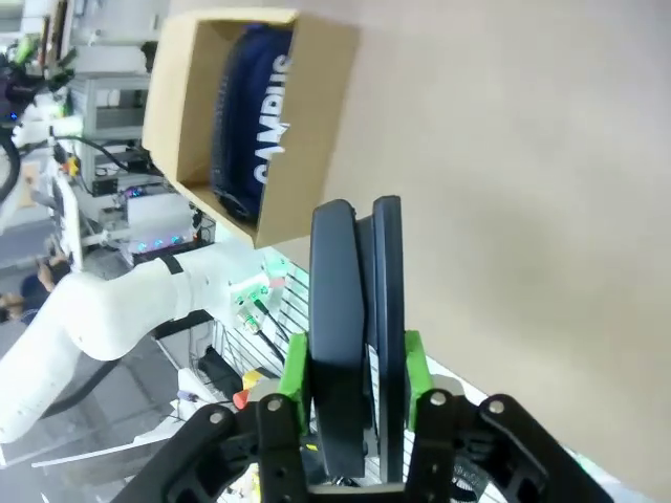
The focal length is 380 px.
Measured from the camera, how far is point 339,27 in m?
0.311

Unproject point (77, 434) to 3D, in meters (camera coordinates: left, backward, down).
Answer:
(2.221, -2.439, 1.508)

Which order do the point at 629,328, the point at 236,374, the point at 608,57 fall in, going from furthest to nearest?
the point at 236,374 > the point at 629,328 > the point at 608,57

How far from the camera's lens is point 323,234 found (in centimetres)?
13.8

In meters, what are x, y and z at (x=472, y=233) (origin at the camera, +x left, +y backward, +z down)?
(-0.120, -0.316, -0.023)

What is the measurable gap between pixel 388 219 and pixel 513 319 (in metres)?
0.237

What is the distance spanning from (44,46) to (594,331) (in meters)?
2.494

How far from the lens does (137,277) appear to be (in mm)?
559

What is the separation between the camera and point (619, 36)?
0.622 ft

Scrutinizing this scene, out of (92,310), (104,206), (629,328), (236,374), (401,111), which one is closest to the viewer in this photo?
(629,328)

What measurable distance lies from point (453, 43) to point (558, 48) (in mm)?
93

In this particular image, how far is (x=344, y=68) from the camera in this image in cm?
34.3

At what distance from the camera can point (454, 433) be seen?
8.8 centimetres

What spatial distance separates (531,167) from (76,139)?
2.077 meters

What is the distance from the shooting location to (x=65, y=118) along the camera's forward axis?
150.5 cm

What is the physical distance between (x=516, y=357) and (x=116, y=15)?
155.20 inches

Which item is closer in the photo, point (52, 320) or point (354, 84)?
point (354, 84)

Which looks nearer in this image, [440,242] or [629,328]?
[629,328]

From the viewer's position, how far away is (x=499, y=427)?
0.291 feet

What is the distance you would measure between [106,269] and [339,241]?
107.77 inches

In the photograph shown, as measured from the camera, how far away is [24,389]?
0.406 metres

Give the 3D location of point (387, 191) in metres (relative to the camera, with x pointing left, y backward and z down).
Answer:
(-0.051, -0.364, -0.066)

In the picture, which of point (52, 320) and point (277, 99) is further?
point (52, 320)
